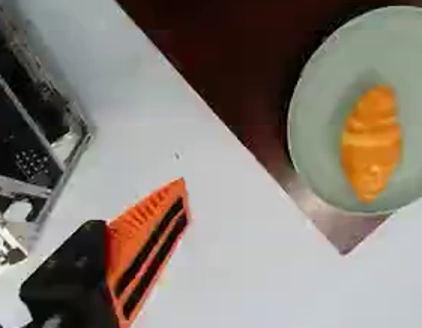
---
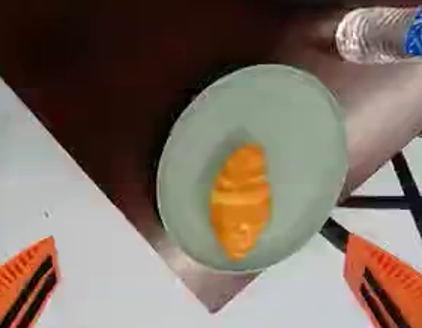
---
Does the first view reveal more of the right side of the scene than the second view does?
no

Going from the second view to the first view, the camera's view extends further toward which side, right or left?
left

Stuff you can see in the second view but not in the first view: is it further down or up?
up

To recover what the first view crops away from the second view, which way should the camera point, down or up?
up

